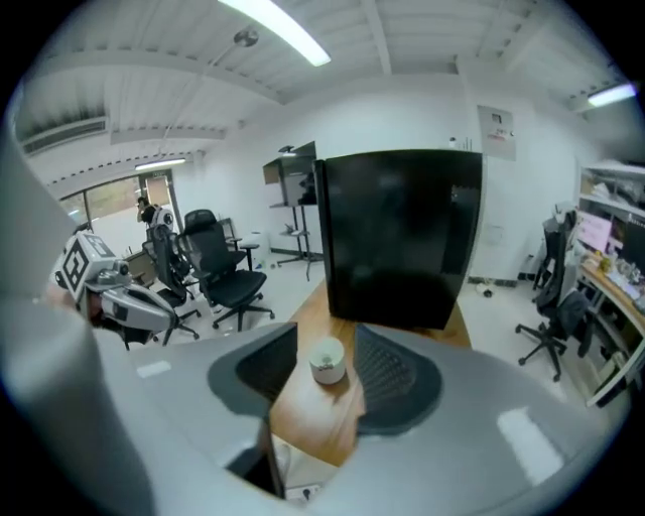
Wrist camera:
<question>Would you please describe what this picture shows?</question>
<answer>A wide-angle view from a gripper shows a small pale round object on a wooden table in front of a large black panel, with office chairs, shelves and white walls in the room around it.</answer>
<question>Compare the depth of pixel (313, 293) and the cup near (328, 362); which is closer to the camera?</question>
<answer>cup near (328, 362)</answer>
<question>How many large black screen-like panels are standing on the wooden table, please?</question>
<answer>One.</answer>
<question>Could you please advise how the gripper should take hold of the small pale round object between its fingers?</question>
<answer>Grip it gently by its sides.</answer>
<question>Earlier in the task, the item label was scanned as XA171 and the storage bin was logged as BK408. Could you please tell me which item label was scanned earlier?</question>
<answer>XA171</answer>
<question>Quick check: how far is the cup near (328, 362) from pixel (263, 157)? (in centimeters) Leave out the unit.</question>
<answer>311.1</answer>
